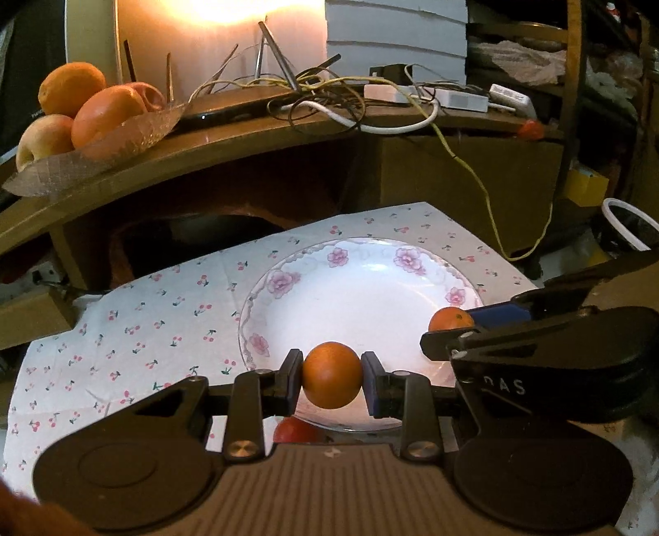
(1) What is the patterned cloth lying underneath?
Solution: the white floral plate
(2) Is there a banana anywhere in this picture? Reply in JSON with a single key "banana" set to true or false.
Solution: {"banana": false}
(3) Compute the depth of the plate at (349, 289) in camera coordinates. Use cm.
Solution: 27.2 cm
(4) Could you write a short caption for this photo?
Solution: A black robotic gripper holds a small orange fruit above a floral plate on a patterned cloth.
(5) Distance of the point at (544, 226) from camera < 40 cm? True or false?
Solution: False
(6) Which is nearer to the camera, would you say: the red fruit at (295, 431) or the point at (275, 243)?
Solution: The red fruit at (295, 431)
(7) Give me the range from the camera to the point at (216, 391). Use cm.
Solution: 9.3 cm
